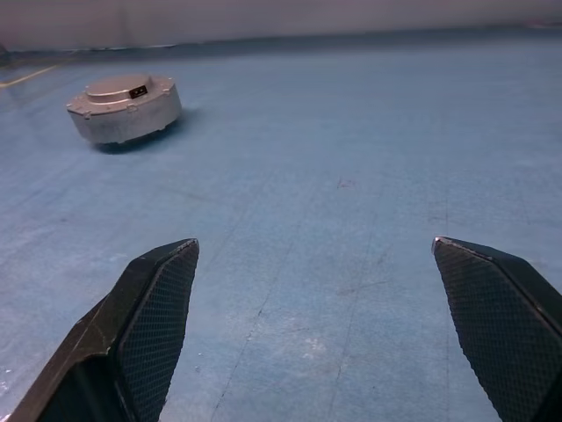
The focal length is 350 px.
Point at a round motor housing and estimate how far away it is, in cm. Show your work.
Pixel: (119, 109)
Endpoints: (74, 123), (175, 90)
Apparent size = sqrt((175 - 74)^2 + (123 - 90)^2) = 106 px
Physical size: about 9.5 cm
Depth = focal length * physical size / apparent size = 350 * 9.5 / 106 = 31.4 cm
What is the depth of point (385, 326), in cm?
14.4
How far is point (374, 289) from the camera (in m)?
0.161
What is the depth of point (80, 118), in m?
0.302
